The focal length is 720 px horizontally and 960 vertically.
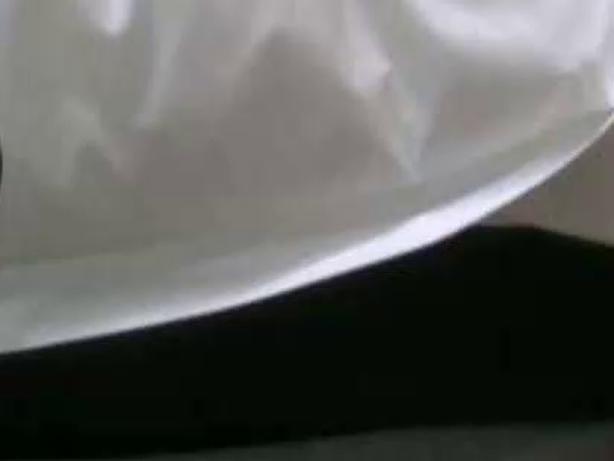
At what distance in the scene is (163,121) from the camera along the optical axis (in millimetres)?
338

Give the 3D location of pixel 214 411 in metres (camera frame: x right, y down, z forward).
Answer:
(-0.063, 0.091, 0.490)

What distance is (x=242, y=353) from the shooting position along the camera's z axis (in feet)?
1.536

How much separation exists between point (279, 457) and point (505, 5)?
0.292 meters

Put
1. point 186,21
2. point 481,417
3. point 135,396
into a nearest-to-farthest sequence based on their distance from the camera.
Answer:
1. point 186,21
2. point 135,396
3. point 481,417

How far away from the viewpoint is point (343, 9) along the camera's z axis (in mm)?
343

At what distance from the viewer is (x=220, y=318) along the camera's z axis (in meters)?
0.448

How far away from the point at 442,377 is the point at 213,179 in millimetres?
244

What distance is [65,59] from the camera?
0.324 m

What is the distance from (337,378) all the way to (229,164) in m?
0.192

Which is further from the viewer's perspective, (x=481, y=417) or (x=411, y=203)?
(x=481, y=417)

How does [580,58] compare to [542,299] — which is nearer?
[580,58]

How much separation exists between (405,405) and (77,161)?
28.9 centimetres

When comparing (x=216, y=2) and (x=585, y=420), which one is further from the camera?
(x=585, y=420)

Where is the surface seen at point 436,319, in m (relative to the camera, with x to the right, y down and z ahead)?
(0.085, 0.044, 0.496)

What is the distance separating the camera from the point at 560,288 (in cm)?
50.4

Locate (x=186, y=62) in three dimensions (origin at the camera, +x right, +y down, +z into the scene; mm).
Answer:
(-57, -59, 332)

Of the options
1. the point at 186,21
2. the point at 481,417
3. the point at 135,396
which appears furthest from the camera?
the point at 481,417

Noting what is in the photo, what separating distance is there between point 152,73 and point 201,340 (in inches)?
6.41

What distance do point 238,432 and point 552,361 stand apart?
23.1cm

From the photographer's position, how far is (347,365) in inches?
19.65

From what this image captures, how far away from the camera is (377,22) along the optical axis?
0.347 meters

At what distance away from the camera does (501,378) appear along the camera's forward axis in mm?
540
